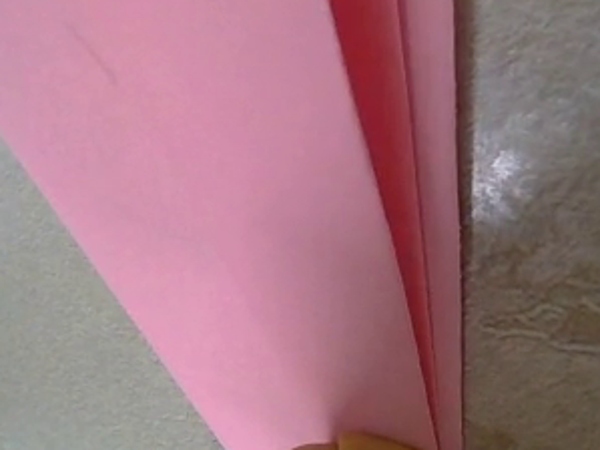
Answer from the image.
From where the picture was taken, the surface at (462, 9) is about 6 centimetres away.
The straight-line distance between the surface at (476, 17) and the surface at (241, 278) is 5 centimetres.
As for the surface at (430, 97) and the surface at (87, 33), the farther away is the surface at (87, 33).
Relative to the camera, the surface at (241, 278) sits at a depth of 10 centimetres.
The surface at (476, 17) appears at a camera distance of 6 centimetres.
